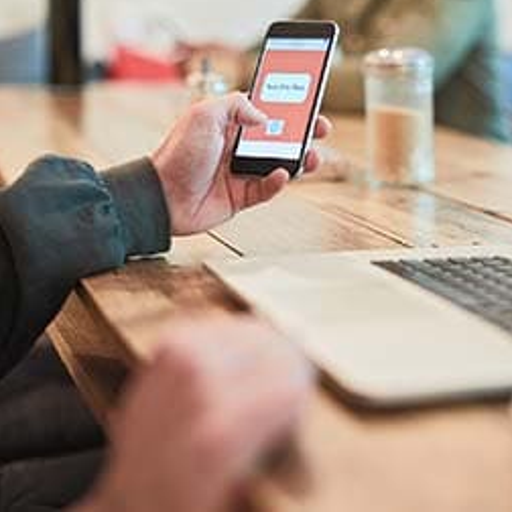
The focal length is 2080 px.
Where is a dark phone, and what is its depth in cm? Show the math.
Position in the image: (285, 96)
Endpoints: (259, 175), (311, 21)
Size in the image = √((311 − 259)² + (175 − 21)²) = 163 px
Actual size ≈ 13.3 cm
Depth = focal length × actual size ÷ size in the image = 2080 × 13.3 ÷ 163 = 169.7 cm
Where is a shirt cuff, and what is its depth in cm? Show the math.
Position in the image: (141, 206)
Endpoints: (126, 163), (153, 252)
Size in the image = √((153 − 126)² + (252 − 163)²) = 93 px
Actual size ≈ 7.1 cm
Depth = focal length × actual size ÷ size in the image = 2080 × 7.1 ÷ 93 = 158.8 cm
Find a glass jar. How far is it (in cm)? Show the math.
Position in the image: (399, 116)
Endpoints: (397, 49), (401, 185)
Size in the image = √((401 − 397)² + (185 − 49)²) = 136 px
Actual size ≈ 13.5 cm
Depth = focal length × actual size ÷ size in the image = 2080 × 13.5 ÷ 136 = 206.5 cm
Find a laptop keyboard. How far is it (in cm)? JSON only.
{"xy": [502, 295], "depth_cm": 141.4}
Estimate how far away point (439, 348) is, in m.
1.277
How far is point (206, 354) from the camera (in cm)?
114.1
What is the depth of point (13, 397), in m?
1.838
